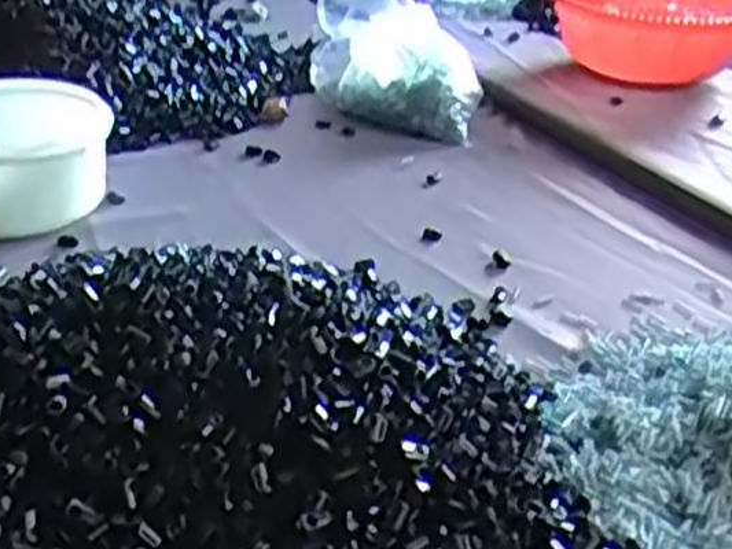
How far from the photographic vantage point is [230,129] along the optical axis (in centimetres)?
101.1

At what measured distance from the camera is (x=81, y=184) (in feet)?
2.622

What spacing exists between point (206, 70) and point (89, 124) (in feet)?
0.983

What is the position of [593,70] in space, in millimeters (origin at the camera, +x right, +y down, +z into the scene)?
(254, -228, 1160)

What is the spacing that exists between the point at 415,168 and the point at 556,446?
0.452 m

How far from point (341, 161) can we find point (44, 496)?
0.533 meters

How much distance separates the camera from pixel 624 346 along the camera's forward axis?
0.667 meters

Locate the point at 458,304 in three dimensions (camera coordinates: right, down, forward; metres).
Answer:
(0.064, 0.020, 0.716)

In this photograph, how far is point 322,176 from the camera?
0.918 m

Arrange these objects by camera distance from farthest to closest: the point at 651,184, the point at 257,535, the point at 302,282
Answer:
1. the point at 651,184
2. the point at 302,282
3. the point at 257,535

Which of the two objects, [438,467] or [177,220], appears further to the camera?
[177,220]

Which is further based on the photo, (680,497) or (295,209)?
(295,209)

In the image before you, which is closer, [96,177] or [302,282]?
[302,282]

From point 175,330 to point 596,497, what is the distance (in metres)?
0.231

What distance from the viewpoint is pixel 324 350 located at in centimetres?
54.6

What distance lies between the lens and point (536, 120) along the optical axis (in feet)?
3.534

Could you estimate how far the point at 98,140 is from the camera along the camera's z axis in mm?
831

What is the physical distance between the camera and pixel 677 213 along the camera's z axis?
87.2 cm

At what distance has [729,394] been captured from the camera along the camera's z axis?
56.1 centimetres

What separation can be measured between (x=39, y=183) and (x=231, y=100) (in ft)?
1.080

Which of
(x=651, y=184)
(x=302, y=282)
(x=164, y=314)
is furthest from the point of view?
(x=651, y=184)

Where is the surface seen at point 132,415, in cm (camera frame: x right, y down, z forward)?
(-11.6, 7.0, 51.1)

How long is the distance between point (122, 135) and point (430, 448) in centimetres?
58.0
